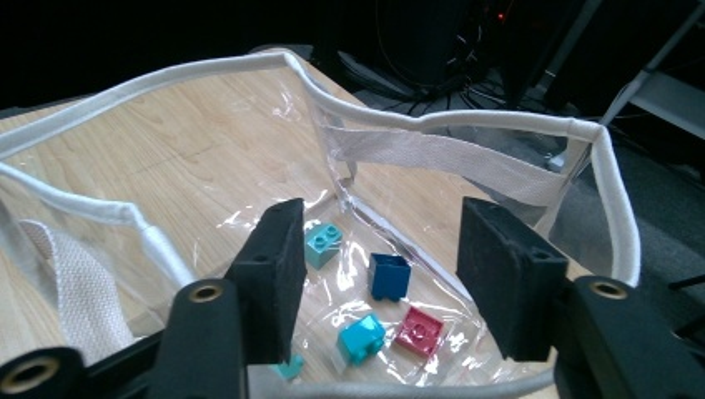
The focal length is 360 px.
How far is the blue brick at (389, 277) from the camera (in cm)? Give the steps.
Real size ≈ 3.7 cm
Edge pixels: (389, 255), (389, 298)
Size in pixels = 298 - 255 = 43 px
Depth = focal length * real size / size in pixels = 360 * 3.7 / 43 = 31.0 cm
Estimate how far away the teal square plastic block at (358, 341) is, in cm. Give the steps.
Real size ≈ 3.7 cm
Edge pixels: (341, 353), (382, 326)
Size in pixels = sqrt((382 - 341)^2 + (353 - 326)^2) = 49 px
Depth = focal length * real size / size in pixels = 360 * 3.7 / 49 = 27.2 cm
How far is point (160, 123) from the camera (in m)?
0.428
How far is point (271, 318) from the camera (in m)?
0.070
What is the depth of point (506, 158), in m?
0.225
